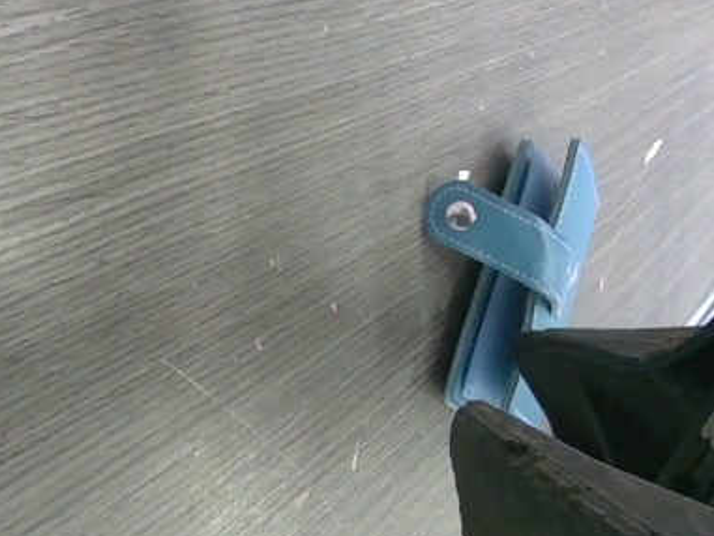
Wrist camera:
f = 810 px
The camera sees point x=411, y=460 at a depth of 0.303 m.
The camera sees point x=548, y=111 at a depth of 0.355 m.
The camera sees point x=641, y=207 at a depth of 0.493 m.
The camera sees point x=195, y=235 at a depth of 0.188 m.
